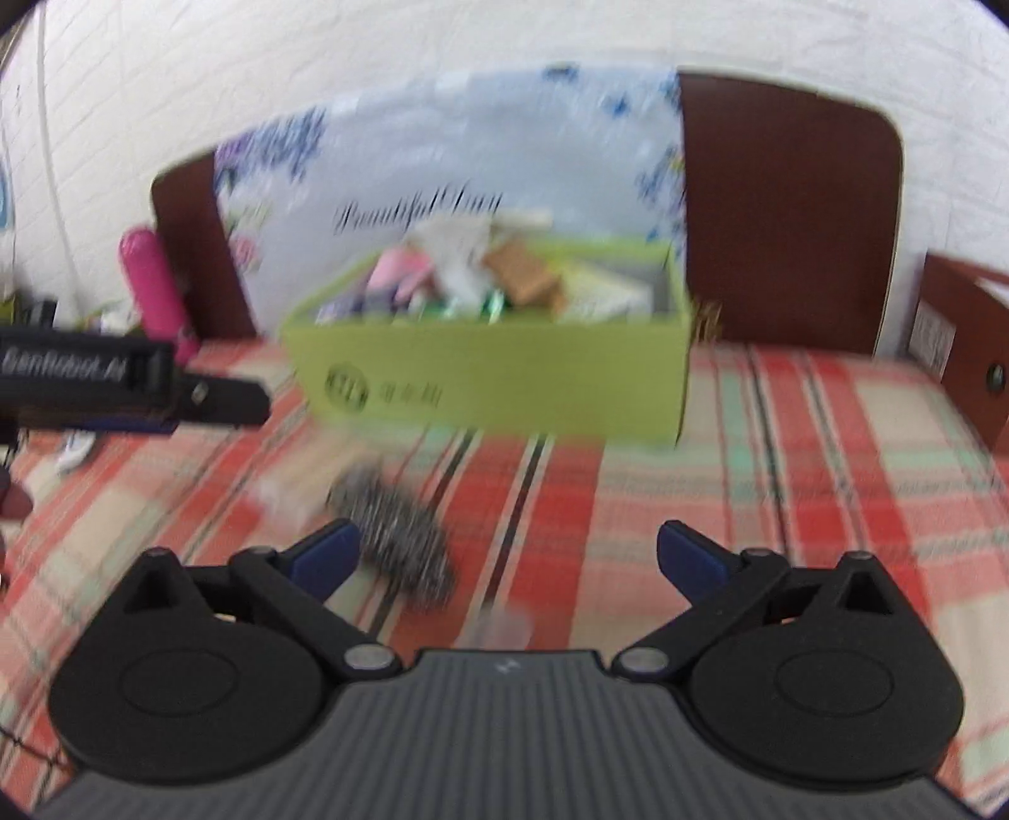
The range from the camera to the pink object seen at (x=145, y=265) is 17.4 inches.
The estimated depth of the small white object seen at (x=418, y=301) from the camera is 12.8 inches.
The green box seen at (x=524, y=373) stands 3.4 inches high.
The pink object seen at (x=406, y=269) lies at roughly 16.1 inches from the camera.
